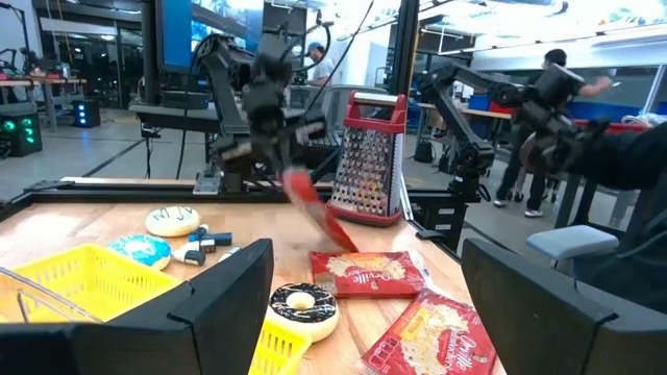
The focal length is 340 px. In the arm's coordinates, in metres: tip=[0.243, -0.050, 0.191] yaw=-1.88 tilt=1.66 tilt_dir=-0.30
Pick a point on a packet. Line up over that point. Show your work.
Packet: pixel (314, 202)
Where the gripper would land: below the image
Gap right in the image ≈ -0.036 m
Gap up in the image ≈ 0.370 m
Image right, in the arm's axes = (cos(yaw), sin(yaw)) = (cos(-1.88), sin(-1.88)) = (-0.304, -0.953)
Image up, in the arm's axes = (-sin(yaw), cos(yaw)) = (0.953, -0.304)
Move = gap right × image right + gap up × image up = -0.036 × (-0.304, -0.953) + 0.370 × (0.953, -0.304) = (0.364, -0.078) m
New position = tip + move = (0.243, -0.050) + (0.364, -0.078) = (0.607, -0.128) m
Distance to move = √(0.364² + (-0.078)²) = 0.372 m
Lined up to begin with (within 0.02 m)? 0.372 ≥ 0.02, so no
